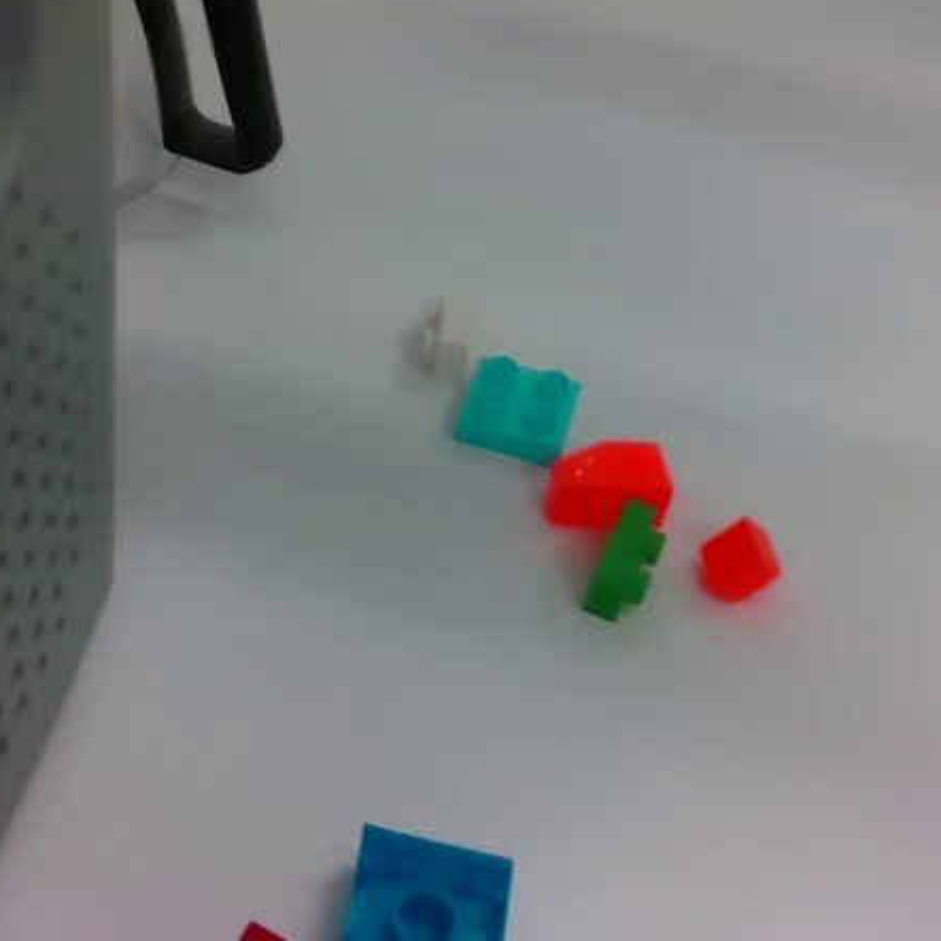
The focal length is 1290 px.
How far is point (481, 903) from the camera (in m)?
0.260
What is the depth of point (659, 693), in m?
0.314
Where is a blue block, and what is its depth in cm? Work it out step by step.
Pixel: (432, 888)
Endpoints: (353, 882), (508, 907)
Span in pixels = √((508 − 353)² + (907 − 882)²) = 157 px
Real span ≈ 3.1 cm
Distance from the camera = focal length × real span ÷ span in pixels = 1290 × 3.1 ÷ 157 = 25.5 cm
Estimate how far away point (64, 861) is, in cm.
26.8
